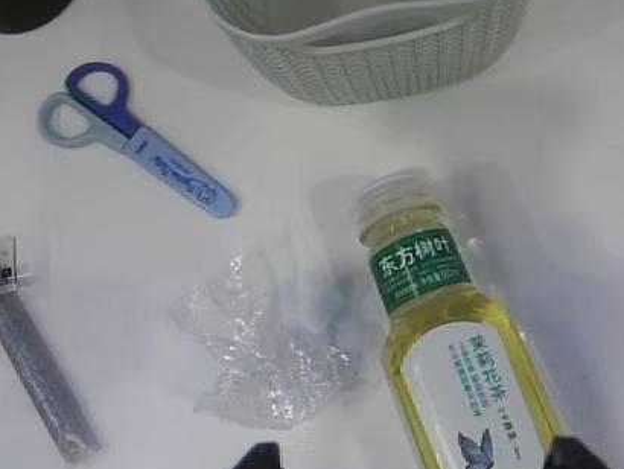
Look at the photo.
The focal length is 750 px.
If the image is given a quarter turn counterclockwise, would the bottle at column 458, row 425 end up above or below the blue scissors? Above
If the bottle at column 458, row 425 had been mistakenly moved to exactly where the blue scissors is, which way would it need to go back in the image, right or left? Right
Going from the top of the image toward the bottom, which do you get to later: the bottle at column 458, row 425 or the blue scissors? The bottle
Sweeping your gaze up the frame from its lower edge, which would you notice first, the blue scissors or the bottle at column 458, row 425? The bottle
